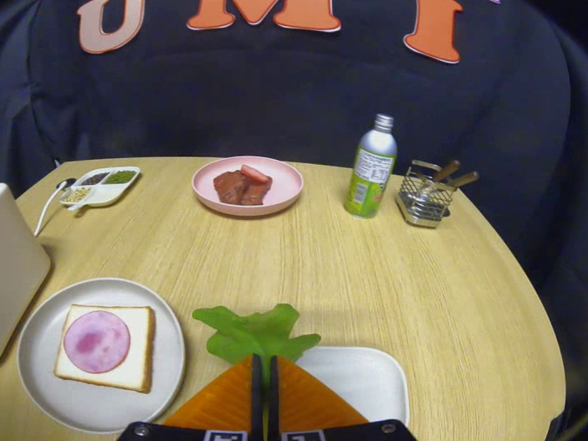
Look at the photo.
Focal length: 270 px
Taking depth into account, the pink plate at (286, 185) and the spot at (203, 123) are 33.8 centimeters apart.
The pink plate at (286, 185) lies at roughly 53.3 centimeters from the camera.
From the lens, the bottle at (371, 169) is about 41.7 centimeters away.
